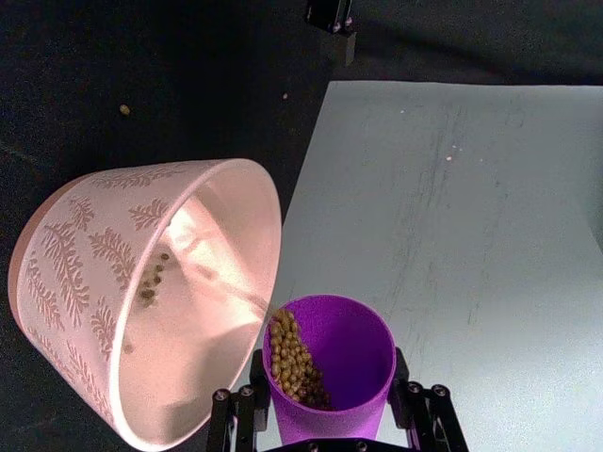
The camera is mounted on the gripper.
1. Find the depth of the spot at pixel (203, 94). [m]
0.25 m from the camera.
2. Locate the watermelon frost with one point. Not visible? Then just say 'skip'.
skip
